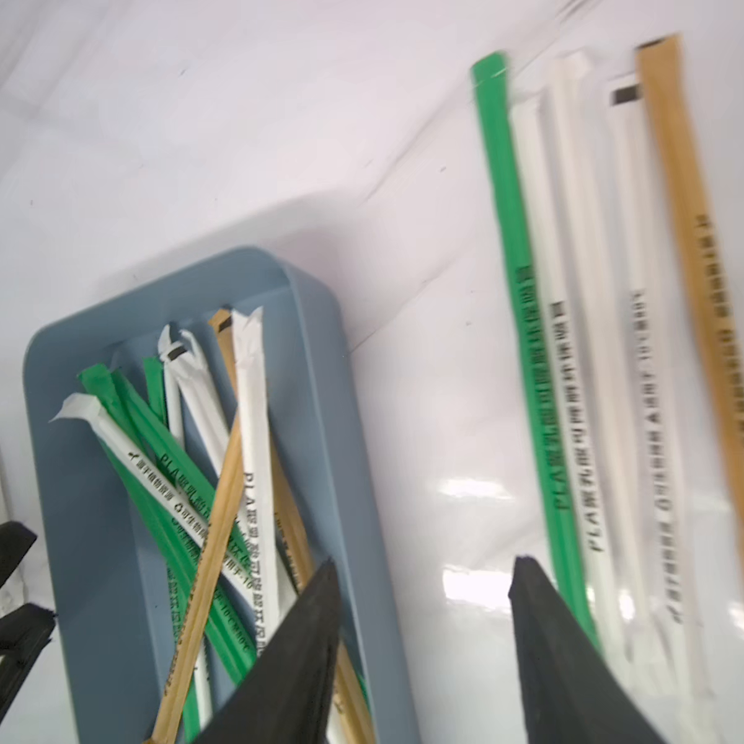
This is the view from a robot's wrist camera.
Along the viewing direction, how far away is the white printed straw at x=570, y=68?
(A) 162mm
(B) 354mm
(A) 162mm
With depth held fixed, what translation aligns the gripper with the green straw at x=491, y=68?
(A) 26mm to the right and 113mm up
(B) 26mm to the right and 113mm down
(C) 26mm to the left and 113mm up
(D) 26mm to the left and 113mm down
(A) 26mm to the right and 113mm up
Does the ray from the fingers go within 50mm of the white printed straw at x=570, y=68?
(A) Yes
(B) No
(B) No
